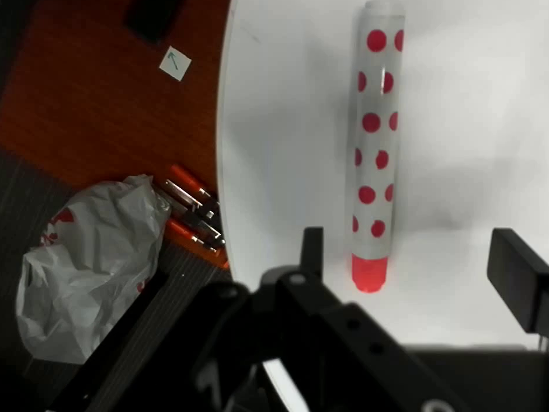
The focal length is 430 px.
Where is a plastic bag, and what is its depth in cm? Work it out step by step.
Location: (96, 266)
Opposite edges: (44, 231), (134, 300)
Size in the image = sqrt((134 - 44)^2 + (300 - 231)^2) = 113 px
Physical size ≈ 21.3 cm
Distance from the camera = focal length * physical size / size in the image = 430 * 21.3 / 113 = 81.1 cm
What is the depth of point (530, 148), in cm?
18.9
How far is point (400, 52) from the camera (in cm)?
17.4
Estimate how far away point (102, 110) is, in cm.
87.3
